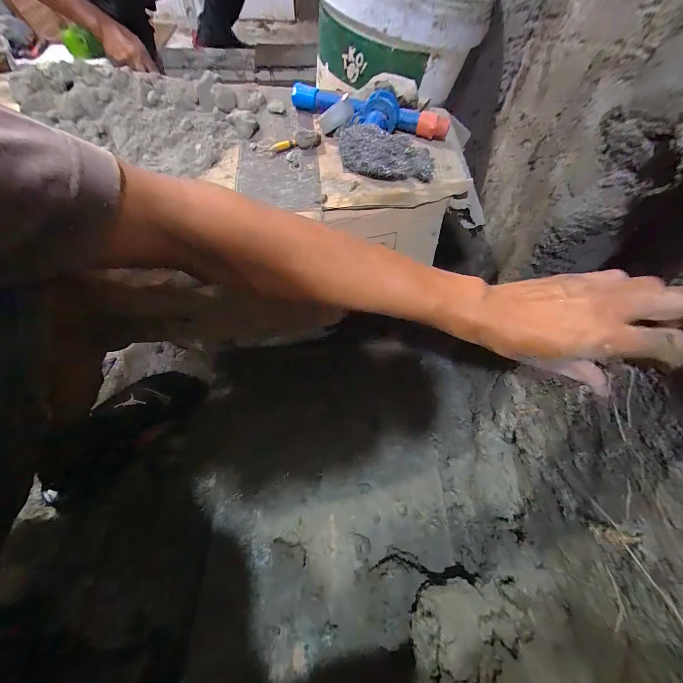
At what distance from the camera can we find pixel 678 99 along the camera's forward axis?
0.634 feet

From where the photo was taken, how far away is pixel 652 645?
0.855ft

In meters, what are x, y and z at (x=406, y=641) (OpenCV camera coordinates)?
(0.087, 0.400, 0.396)

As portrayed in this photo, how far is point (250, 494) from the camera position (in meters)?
0.491

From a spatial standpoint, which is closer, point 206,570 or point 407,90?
point 407,90

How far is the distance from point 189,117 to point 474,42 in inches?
18.99

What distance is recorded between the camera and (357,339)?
629 mm

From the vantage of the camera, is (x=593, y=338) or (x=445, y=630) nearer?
(x=593, y=338)

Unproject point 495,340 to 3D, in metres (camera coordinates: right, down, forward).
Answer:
(0.130, -0.001, 0.251)

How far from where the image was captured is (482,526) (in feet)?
1.488

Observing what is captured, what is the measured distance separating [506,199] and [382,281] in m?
0.382

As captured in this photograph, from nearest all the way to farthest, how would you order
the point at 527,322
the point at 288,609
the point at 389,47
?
1. the point at 527,322
2. the point at 288,609
3. the point at 389,47

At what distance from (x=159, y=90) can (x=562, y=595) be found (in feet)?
2.682

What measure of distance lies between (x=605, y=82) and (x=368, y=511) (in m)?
0.625

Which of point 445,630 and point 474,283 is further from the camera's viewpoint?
point 445,630

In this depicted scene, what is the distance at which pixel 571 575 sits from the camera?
346mm

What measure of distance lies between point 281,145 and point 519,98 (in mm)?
381

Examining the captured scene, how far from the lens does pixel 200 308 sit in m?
0.354

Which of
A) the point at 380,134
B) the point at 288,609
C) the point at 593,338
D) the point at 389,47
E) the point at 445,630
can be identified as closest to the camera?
the point at 593,338

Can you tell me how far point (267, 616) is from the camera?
41.2 centimetres

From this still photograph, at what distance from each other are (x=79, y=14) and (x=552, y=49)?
3.357 ft

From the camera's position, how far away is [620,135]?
0.229 metres

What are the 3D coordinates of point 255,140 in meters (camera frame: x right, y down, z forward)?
(-0.110, -0.256, 0.378)
